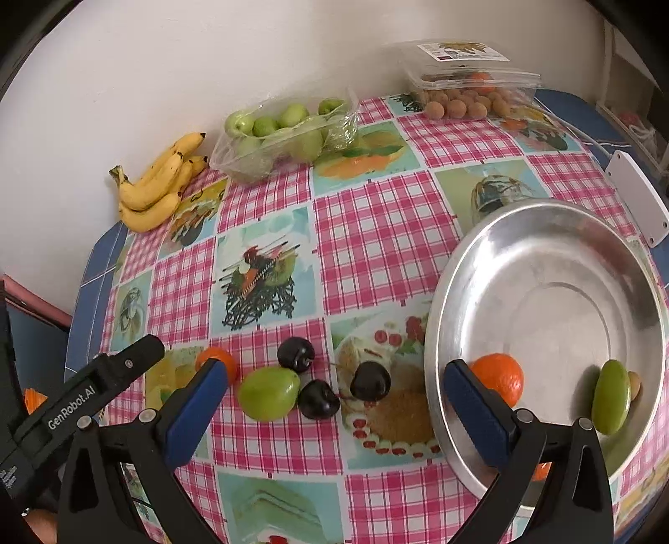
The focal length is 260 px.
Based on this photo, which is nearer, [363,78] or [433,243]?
[433,243]

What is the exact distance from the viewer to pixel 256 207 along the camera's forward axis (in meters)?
0.27

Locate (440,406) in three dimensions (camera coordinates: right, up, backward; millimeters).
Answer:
(59, -66, -122)

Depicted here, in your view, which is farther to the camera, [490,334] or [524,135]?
[524,135]

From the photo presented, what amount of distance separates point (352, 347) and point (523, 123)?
1.155ft

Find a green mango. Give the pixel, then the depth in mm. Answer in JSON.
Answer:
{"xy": [269, 392], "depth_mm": 154}

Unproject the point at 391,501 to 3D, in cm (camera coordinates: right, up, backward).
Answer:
(4.0, -14.8, -12.9)

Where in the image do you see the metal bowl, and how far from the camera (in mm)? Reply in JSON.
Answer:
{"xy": [456, 301], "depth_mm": 153}

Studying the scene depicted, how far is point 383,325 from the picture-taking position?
0.600 ft

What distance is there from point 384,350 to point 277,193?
201mm

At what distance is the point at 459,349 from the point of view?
15.3 cm

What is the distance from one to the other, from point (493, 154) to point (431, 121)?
3.74 inches

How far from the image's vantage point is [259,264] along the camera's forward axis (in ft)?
0.79

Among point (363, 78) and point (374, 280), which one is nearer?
point (374, 280)

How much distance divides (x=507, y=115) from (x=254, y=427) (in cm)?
45.0

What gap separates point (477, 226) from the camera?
0.506 ft

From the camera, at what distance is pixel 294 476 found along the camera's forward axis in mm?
155

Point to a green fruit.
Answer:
(611, 396)

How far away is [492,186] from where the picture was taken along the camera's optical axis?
0.20m

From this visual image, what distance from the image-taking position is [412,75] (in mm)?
199
